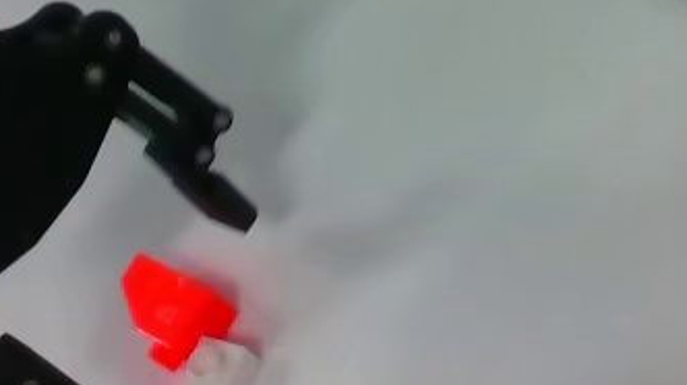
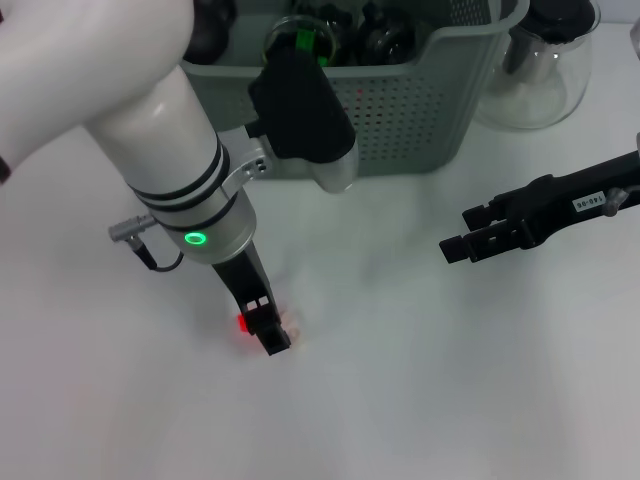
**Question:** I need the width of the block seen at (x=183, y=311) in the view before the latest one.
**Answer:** Probably around 0.8 inches.

